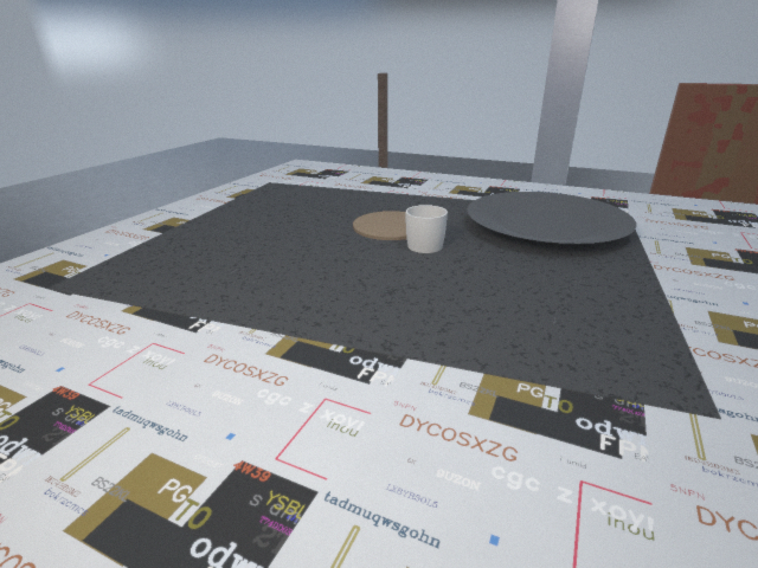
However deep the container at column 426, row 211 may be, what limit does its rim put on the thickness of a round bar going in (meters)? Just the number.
0.042
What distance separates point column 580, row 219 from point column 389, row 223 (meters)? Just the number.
0.246
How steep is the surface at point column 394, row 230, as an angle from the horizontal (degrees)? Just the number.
0
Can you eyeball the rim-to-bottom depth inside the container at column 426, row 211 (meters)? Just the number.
0.039
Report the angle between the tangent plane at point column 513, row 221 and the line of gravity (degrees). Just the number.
90
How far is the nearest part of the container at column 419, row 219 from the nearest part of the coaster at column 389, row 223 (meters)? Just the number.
0.008
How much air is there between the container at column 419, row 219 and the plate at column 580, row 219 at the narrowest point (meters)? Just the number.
0.048
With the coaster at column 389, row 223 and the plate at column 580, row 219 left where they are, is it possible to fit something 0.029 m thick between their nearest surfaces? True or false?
True.
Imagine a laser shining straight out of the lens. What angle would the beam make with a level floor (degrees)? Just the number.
27
